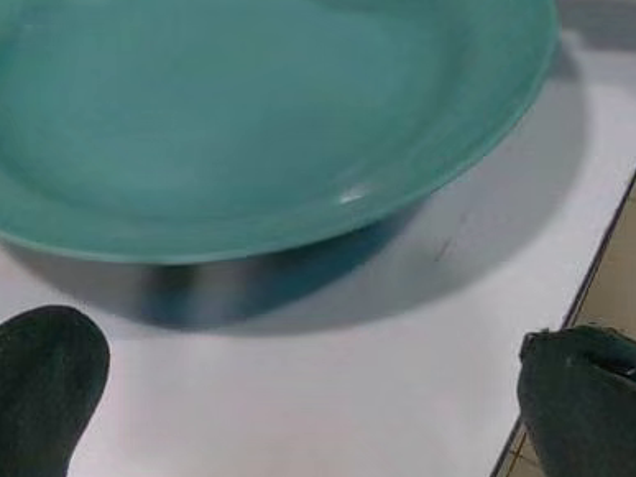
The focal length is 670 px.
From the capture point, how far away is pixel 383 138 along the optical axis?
224 millimetres

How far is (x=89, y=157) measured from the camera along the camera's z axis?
0.214 metres

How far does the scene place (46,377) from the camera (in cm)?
7.3

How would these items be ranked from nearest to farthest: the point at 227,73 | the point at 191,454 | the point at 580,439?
the point at 580,439 → the point at 191,454 → the point at 227,73

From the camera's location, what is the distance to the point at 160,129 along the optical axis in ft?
0.744

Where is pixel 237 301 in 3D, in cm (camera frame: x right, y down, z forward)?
(-2.4, 1.9, 19.7)

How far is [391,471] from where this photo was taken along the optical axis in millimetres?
166

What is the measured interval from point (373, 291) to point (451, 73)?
3.22 inches

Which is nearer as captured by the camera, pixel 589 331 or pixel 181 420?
pixel 589 331

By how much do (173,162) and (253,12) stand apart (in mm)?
87

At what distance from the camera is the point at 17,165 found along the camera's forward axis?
20.9 cm

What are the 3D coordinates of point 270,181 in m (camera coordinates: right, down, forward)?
(-0.016, -0.018, 0.217)

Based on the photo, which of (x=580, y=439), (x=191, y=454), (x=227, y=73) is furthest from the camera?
(x=227, y=73)

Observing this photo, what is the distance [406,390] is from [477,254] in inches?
2.05

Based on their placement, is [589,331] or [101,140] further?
[101,140]

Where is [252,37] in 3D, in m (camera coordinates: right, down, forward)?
(-0.026, -0.078, 0.264)

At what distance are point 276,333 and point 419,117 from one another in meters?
0.087

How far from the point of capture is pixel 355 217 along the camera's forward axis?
163 millimetres

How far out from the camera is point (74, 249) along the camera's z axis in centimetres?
15.8

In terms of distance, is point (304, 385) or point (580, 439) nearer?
point (580, 439)

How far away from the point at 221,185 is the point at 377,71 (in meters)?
0.072

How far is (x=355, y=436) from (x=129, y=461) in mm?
60

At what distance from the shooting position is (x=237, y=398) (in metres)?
0.179
